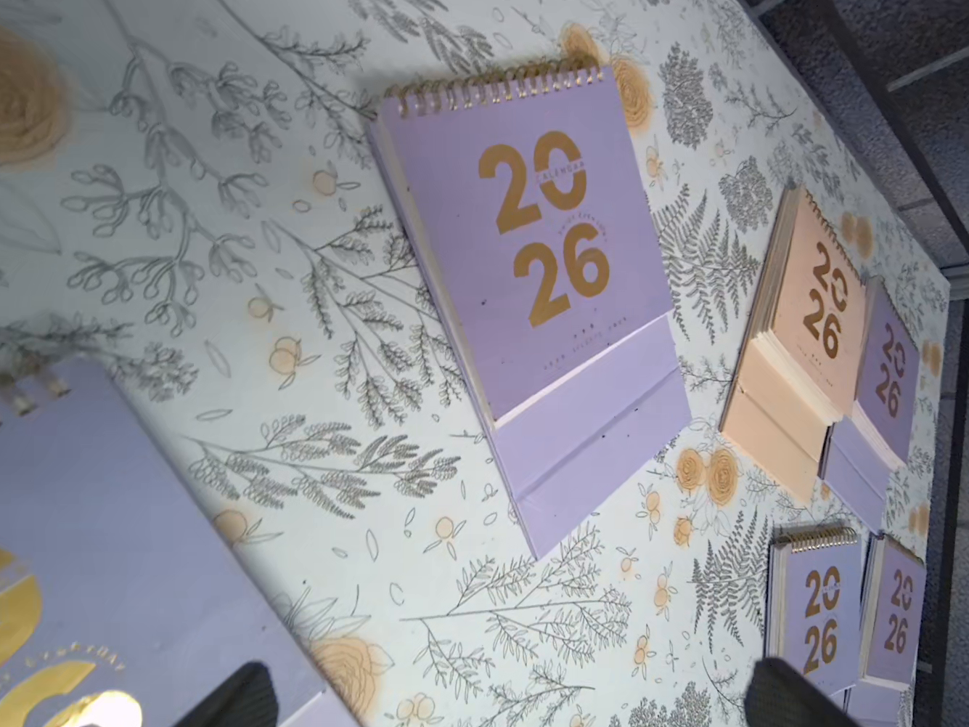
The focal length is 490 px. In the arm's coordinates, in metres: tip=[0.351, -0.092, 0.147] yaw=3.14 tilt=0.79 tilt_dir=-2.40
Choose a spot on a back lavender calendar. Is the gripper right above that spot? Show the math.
Back lavender calendar: pixel (27, 580)
Going straight down, the gripper lands at: (316, 546)
Error right in the image ≈ -0.085 m
Error up in the image ≈ 0.003 m
Image right, in the arm's axes = (cos(yaw), sin(yaw)) = (cos(3.14), sin(3.14)) = (-1.000, 0.002)
Image up, in the arm's axes = (-sin(yaw), cos(yaw)) = (-0.002, -1.000)
Move = error right × image right + error up × image up = -0.085 × (-1.000, 0.002) + 0.003 × (-0.002, -1.000) = (0.085, -0.003) m
Goal = tip + move = (0.351, -0.092) + (0.085, -0.003) = (0.436, -0.095) m
Distance to move = √(0.085² + (-0.003)²) = 0.085 m
Lined up (within 0.02 m)? 0.085 ≥ 0.02, so no
